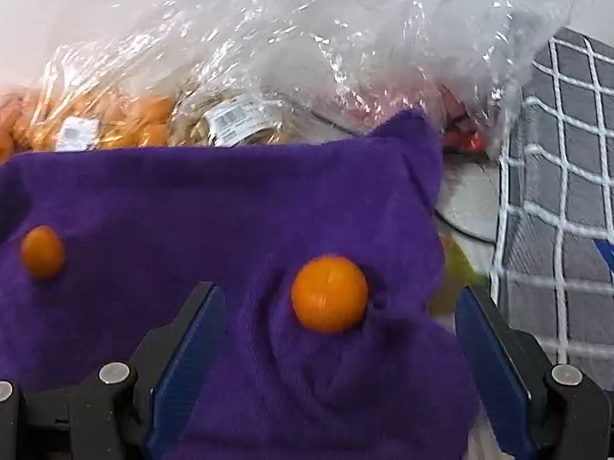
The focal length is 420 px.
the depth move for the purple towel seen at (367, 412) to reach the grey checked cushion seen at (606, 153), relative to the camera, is farther
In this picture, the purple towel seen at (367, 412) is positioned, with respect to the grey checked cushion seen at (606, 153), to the left.
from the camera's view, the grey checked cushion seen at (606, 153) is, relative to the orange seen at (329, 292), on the right.
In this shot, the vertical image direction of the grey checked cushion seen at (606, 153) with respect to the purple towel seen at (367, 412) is up.
